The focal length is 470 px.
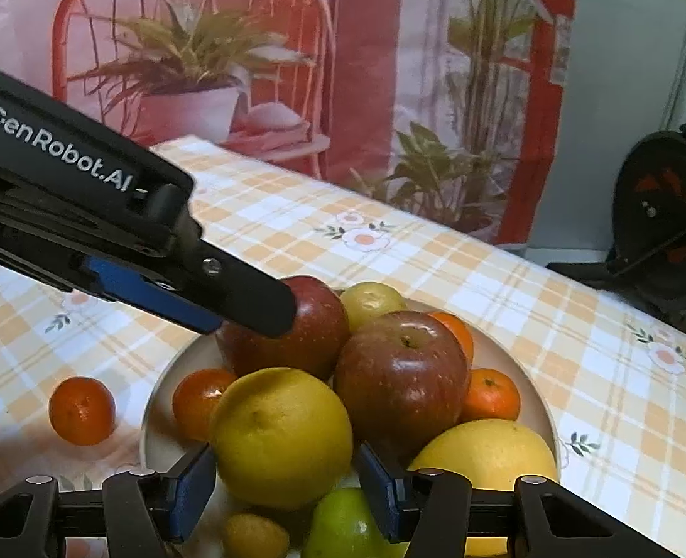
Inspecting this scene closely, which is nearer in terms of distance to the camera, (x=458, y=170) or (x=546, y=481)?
(x=546, y=481)

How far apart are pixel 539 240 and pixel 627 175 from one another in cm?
37.4

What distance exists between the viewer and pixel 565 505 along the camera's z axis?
75 millimetres

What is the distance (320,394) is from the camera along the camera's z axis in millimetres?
156

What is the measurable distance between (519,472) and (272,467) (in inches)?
3.54

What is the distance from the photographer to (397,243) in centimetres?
39.8

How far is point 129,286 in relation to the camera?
0.164 m

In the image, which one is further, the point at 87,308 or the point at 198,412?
the point at 87,308

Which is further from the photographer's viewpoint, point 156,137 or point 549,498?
point 156,137

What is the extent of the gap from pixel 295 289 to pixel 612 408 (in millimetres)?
210

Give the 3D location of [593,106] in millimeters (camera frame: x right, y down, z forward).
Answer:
(766, -540, 1211)

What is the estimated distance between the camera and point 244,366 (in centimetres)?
21.0

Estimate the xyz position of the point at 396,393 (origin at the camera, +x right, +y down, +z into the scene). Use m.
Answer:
(0.022, 0.046, 0.186)

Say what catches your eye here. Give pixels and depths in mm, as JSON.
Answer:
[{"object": "yellow fruit", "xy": [282, 436], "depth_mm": 149}, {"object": "tangerine", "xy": [82, 409], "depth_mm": 193}, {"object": "bowl", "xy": [539, 404], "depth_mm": 218}, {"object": "tabletop", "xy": [656, 436], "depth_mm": 235}]

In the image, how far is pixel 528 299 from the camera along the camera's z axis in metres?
0.344

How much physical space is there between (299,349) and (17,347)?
0.208 m

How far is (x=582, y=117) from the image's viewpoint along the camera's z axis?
123.8cm

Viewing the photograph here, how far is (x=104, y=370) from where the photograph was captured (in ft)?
0.825
